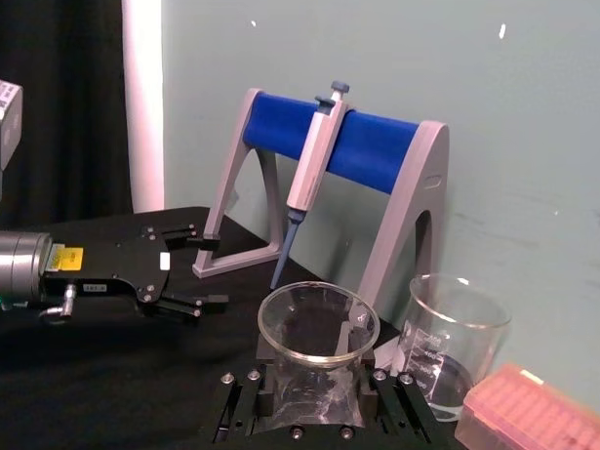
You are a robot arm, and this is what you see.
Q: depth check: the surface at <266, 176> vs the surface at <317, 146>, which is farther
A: surface at <266, 176>
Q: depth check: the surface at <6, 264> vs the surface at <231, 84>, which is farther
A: surface at <231, 84>
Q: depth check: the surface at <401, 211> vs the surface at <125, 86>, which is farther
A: surface at <125, 86>
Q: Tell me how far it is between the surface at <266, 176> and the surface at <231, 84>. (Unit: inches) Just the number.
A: 9.8
